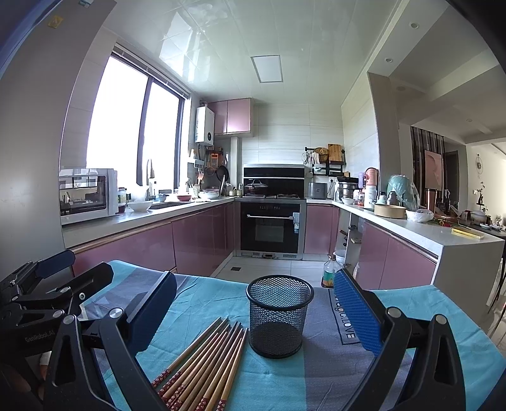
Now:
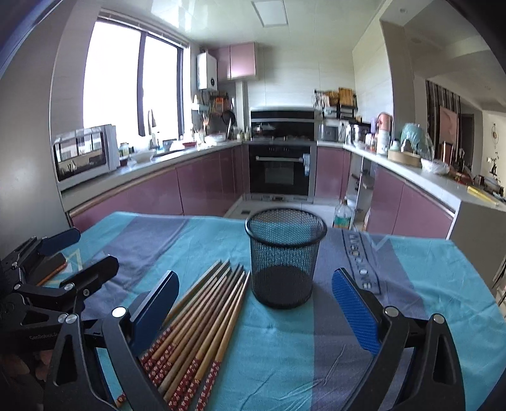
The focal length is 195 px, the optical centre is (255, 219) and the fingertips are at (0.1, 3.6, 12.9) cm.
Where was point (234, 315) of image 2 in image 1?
[235, 363]
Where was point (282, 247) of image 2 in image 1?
[276, 309]
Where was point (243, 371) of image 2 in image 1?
[246, 407]
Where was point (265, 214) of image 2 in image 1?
[261, 280]
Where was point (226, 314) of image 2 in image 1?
[228, 363]
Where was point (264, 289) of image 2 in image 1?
[260, 342]
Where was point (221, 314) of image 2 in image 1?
[224, 362]
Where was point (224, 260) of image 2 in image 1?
[223, 317]
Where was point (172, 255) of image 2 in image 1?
[174, 310]
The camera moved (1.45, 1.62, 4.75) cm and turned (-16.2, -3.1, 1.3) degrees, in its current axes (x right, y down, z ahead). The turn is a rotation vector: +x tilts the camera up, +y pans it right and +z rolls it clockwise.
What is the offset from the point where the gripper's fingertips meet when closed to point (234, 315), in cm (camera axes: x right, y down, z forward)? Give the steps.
Match in image 1: (235, 363)
Lens distortion: too large to triangulate
Depth by eye ≈ 19.6 cm
Right of the camera ≈ -2.3 cm
Down from the camera ≈ 10.6 cm
From the fingertips = (right, down, depth) − fingertips = (-2.3, 10.6, 19.6) − (0.1, 3.6, 12.9) = (-2.4, 7.0, 6.7) cm
Between the fingers? no
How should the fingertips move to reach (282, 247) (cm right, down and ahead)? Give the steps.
Match in image 1: (276, 309)
Lens distortion: small
Without the rotation = (276, 309) rotated by (16.2, 3.1, -1.3) degrees = (286, 248)
Disparity in x = 286 − 282 = 4 px, too small to triangulate
Depth by eye ≈ 17.4 cm
Right of the camera = (x − centre x) × depth / focal length = (282 − 255) × 17.4 / 195 = 2.4 cm
Down from the camera = (y − centre y) × depth / focal length = (247 − 219) × 17.4 / 195 = 2.5 cm
From the fingertips = (right, down, depth) − fingertips = (2.4, 2.5, 17.4) − (0.1, 3.6, 12.9) = (2.3, -1.1, 4.5) cm
Between the fingers? no
